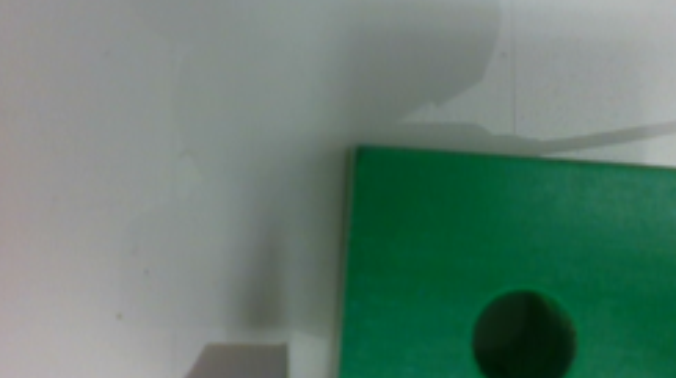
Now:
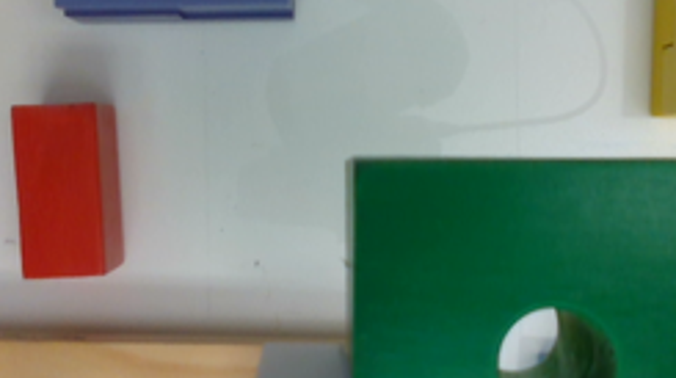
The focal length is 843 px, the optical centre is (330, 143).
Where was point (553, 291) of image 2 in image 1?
on the gripper
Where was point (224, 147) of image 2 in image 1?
[127, 158]
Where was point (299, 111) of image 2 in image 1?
[271, 92]
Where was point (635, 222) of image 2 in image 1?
moved
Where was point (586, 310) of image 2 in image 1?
on the gripper
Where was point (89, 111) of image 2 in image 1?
out of view
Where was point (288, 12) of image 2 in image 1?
out of view
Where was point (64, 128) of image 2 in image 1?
out of view
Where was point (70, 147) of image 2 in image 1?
out of view
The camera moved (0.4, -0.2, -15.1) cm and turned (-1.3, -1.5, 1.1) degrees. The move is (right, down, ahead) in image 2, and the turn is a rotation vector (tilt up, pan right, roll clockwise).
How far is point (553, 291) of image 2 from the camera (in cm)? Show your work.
Match in image 1: it moves with the camera, so can't triangulate
Estimated depth ≈ 10.9 cm
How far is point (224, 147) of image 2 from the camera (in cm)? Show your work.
Match in image 1: (127, 158)
Lens distortion: small
Corrected for the turn = (127, 158) rotated by (1.3, 1.5, -1.1) degrees = (150, 142)
Parallax in x = 150 - 224 = -74 px
Pixels from centre = 150 - 330 = -180 px
Depth = (focal length * move right - pixels from centre * move ahead) / parallax = (843 * 0.4 - (-180) * (-15.1)) / (-74) = (337.2 - 2718) / (-74) = -2380.8 / (-74) = 32.2 cm
